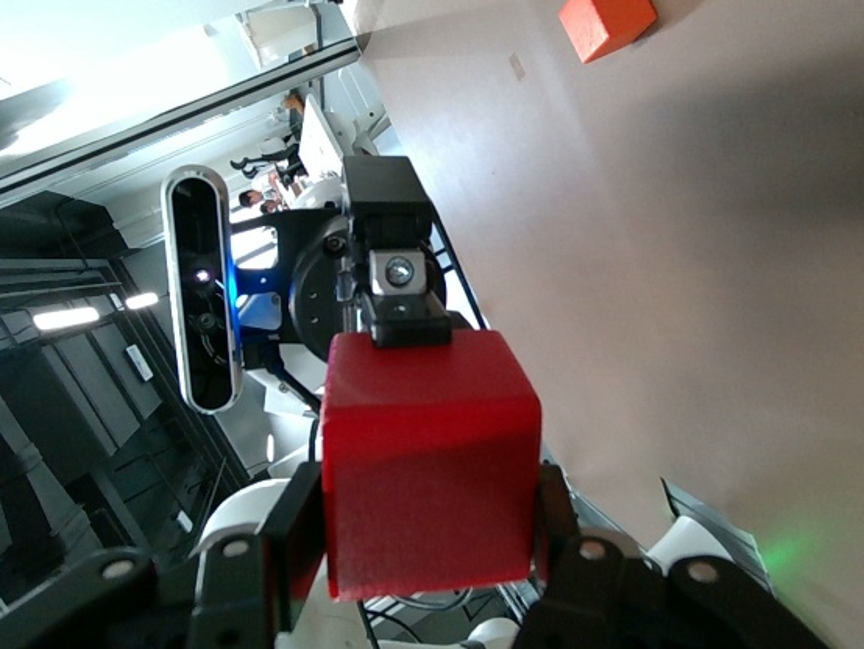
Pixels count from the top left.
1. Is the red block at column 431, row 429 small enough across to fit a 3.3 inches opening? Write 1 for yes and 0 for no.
1
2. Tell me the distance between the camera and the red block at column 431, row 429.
I'd say 5.4 inches.
